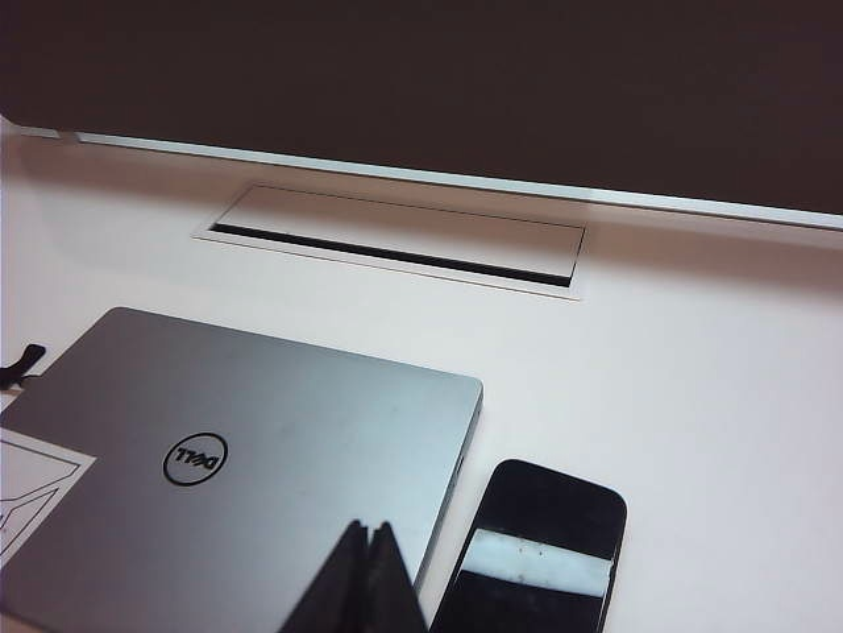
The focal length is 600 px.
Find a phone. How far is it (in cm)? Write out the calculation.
Position in the image: (534, 572)
Opposite edges: (466, 543), (612, 587)
Span in pixels = sqrt((612 - 466)**2 + (587 - 543)**2) = 152 px
Real span ~ 8.0 cm
Distance from the camera = focal length * real span / span in pixels = 600 * 8.0 / 152 = 31.6 cm
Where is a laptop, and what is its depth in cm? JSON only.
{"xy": [224, 451], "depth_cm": 38.8}
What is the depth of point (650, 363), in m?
0.446
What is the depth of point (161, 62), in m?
0.648
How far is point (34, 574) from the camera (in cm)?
33.3
